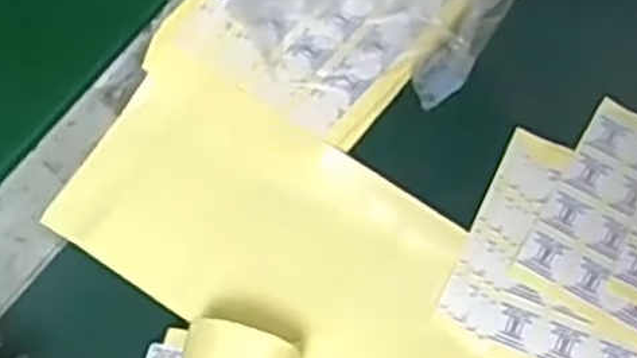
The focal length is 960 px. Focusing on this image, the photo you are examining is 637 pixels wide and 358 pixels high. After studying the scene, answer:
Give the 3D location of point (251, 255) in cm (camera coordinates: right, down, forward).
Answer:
(-2.8, 3.1, 39.3)

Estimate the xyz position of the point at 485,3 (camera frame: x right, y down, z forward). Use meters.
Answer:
(0.072, -0.075, 0.423)

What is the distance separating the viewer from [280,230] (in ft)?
1.30

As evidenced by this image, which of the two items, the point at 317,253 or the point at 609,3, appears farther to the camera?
the point at 609,3

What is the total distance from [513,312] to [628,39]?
0.14 meters

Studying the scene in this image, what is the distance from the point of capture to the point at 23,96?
0.57 meters

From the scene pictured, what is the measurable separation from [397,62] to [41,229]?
0.17m

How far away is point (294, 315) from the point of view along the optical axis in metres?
0.38

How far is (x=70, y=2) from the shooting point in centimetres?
54.9

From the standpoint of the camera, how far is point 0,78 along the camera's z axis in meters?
0.57

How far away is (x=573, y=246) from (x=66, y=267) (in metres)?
0.21

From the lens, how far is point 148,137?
40.9 cm

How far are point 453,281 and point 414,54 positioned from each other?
0.10m

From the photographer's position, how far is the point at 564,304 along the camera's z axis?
15.11 inches

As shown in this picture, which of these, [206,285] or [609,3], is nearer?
[206,285]

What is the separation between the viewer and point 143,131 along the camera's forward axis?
41.0cm

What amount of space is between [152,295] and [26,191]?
72 millimetres

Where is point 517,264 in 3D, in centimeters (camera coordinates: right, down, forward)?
(8.2, 3.5, 39.1)

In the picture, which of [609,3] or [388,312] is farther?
[609,3]

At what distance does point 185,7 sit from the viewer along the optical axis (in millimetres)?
433

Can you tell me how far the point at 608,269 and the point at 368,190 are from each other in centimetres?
10.3
